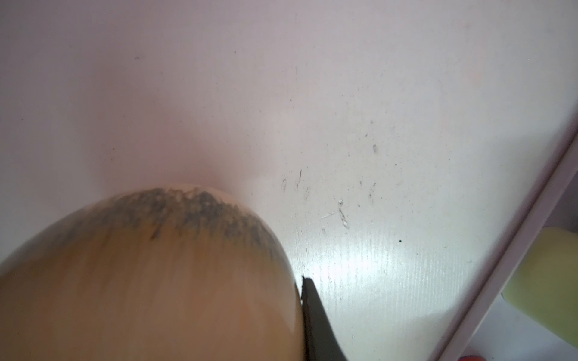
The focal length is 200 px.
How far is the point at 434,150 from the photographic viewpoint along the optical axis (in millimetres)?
151

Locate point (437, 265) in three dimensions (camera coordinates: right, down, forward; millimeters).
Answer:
(127, 71, 175)

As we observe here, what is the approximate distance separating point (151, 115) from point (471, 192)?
0.237 m

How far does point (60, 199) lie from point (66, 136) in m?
0.035

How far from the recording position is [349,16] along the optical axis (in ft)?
0.404

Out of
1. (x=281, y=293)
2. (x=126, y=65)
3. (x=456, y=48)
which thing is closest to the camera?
(x=281, y=293)

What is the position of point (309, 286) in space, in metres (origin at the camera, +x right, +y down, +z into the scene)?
(0.008, 0.043, 0.085)

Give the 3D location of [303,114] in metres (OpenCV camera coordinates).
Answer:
(0.008, -0.038, 0.130)

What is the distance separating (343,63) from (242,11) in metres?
0.065

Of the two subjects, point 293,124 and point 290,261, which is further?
point 290,261

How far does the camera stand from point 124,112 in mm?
113

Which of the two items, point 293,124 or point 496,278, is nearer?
point 293,124

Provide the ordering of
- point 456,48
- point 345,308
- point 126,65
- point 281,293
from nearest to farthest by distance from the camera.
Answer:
point 281,293, point 126,65, point 456,48, point 345,308

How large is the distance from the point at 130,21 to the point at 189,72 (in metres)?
0.035

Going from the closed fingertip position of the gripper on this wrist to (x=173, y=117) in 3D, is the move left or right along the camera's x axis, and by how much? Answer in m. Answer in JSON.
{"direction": "left", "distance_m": 0.068}

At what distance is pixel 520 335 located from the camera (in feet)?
0.698

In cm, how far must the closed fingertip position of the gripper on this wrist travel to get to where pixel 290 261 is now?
5.7

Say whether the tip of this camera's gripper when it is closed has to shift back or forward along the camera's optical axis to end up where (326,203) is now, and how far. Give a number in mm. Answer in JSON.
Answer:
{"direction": "forward", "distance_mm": 51}

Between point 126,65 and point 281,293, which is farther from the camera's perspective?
point 126,65

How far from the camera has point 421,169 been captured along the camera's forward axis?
15.3cm

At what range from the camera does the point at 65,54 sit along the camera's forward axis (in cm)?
10.4

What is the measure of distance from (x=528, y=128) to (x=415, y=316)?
17.4 centimetres

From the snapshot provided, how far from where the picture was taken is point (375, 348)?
18.3 centimetres

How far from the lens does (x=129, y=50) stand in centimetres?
10.8

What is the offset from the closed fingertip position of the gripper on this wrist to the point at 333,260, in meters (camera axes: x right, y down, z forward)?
(0.033, 0.009, 0.062)

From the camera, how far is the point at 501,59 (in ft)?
0.480
